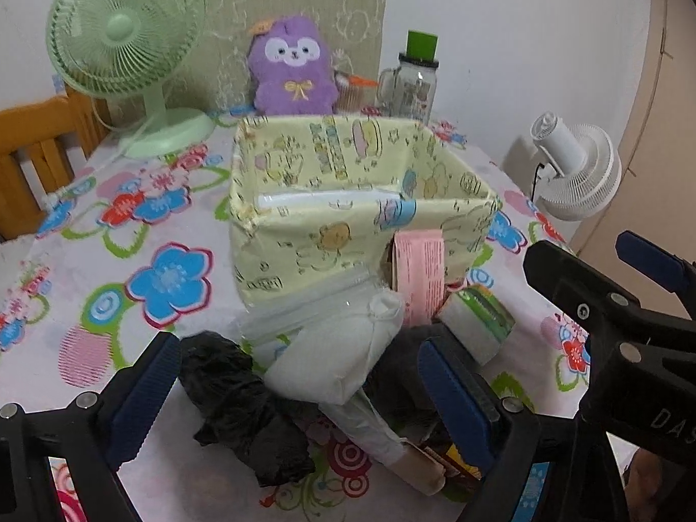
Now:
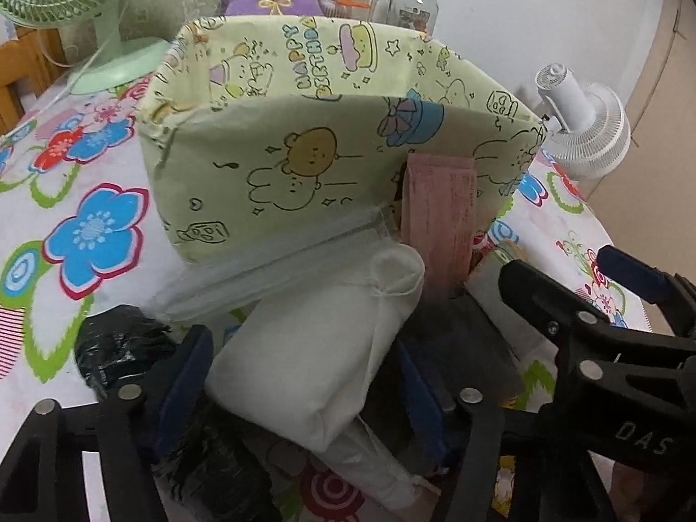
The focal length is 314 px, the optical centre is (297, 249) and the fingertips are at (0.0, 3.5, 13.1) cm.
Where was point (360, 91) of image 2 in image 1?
[367, 186]
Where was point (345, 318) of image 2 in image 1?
[353, 334]
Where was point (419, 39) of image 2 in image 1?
[415, 128]
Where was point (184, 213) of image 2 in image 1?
[256, 272]
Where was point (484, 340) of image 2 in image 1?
[455, 354]
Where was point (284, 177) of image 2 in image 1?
[318, 251]
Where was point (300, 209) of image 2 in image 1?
[328, 269]
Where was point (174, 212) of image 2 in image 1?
[249, 271]
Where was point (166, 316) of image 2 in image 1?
[241, 337]
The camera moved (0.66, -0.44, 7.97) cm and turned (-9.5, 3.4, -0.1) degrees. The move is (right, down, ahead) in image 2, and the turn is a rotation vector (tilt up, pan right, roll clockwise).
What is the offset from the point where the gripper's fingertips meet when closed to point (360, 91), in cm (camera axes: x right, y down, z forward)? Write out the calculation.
Match in image 1: (367, 186)
Lens distortion: too large to triangulate
Depth ≈ 24.1 cm
Right of the camera ≈ 5.5 cm
Down from the camera ≈ -13.5 cm
Offset = (right, down, depth) − fingertips = (5.5, -13.5, 24.1) − (0.0, 3.5, 13.1) = (5.5, -17.0, 11.0) cm
Between the fingers? no
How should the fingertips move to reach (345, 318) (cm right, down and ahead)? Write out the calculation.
Match in image 1: (353, 334)
Lens distortion: small
Without the rotation = (353, 334) rotated by (9.5, -3.4, 0.1) degrees = (332, 280)
Disparity in y = 280 − 318 = -38 px
Pixels from centre = 280 − 249 = 31 px
Depth = (focal length × move down − pixels from centre × move ahead) / disparity = (314 × (-0.44) − 31 × 7.97) / (-38) = (-138.16 − 247.07) / (-38) = -385.23 / (-38) = 10.1 cm
Right of the camera = (x − centre x) × depth / focal length = (345 − 297) × 10.1 / 314 = 1.5 cm
Down from the camera = (y − centre y) × depth / focal length = (318 − 249) × 10.1 / 314 = 2.2 cm
Offset = (right, down, depth) − fingertips = (1.5, 2.2, 10.1) − (0.0, 3.5, 13.1) = (1.5, -1.3, -3.0) cm
Between the fingers? no
